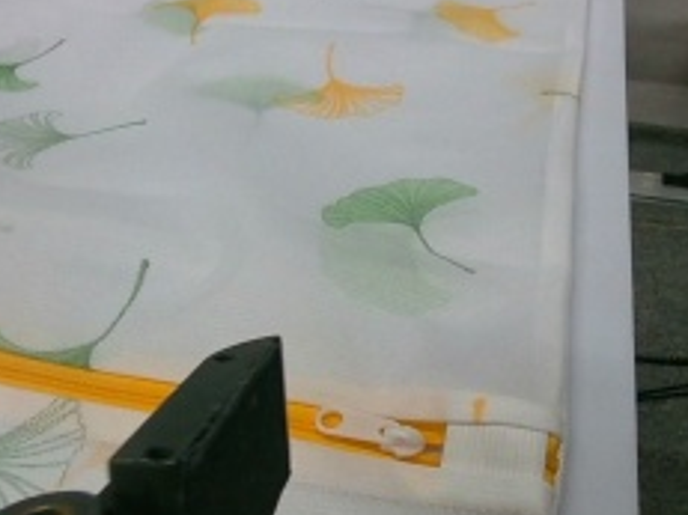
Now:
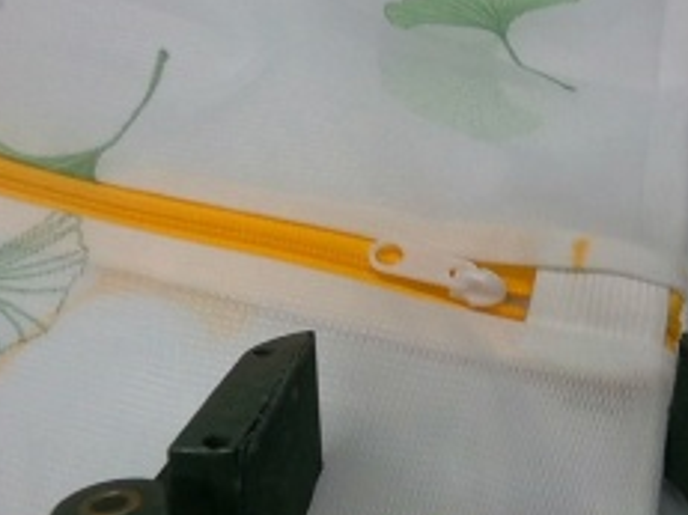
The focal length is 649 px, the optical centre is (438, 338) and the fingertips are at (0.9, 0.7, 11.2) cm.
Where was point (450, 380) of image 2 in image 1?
out of view
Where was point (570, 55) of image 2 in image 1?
[471, 241]
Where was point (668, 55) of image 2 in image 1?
[547, 238]
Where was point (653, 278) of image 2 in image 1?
[535, 426]
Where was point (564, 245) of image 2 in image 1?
[466, 404]
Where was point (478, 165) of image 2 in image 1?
[400, 339]
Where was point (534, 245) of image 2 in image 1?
[444, 405]
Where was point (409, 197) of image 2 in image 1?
[346, 369]
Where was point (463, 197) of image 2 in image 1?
[389, 366]
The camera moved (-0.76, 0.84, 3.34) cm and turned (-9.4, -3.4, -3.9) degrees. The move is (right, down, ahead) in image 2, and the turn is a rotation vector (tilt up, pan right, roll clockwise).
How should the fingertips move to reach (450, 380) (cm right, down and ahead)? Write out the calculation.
Match in image 1: out of view, so can't triangulate
Depth by eye ~ 9.7 cm
Right of the camera = (x - centre x) * depth / focal length = (450 - 438) * 9.7 / 649 = 0.2 cm
Down from the camera = (y - centre y) * depth / focal length = (380 - 338) * 9.7 / 649 = 0.6 cm
Offset = (right, down, depth) - fingertips = (0.2, 0.6, 9.7) - (0.9, 0.7, 11.2) = (-0.7, -0.1, -1.5) cm
Between the fingers? yes
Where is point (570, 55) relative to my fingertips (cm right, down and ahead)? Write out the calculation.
Match in image 1: (471, 241)
Lens distortion: small
Without the rotation = (471, 241) rotated by (9.4, 3.4, 3.9) degrees = (522, 132)
Parallax in y = 132 - 55 = 77 px
Pixels from centre = 132 - 338 = -206 px
Depth = (focal length * move down - pixels from centre * move ahead) / parallax = (649 * 0.84 - (-206) * 3.34) / 77 = (545.16 - (-688.04)) / 77 = 1233.2 / 77 = 16.0 cm
Right of the camera = (x - centre x) * depth / focal length = (570 - 438) * 16.0 / 649 = 3.3 cm
Down from the camera = (y - centre y) * depth / focal length = (55 - 338) * 16.0 / 649 = -7.0 cm
Offset = (right, down, depth) - fingertips = (3.3, -7.0, 16.0) - (0.9, 0.7, 11.2) = (2.4, -7.7, 4.8) cm
Between the fingers? no
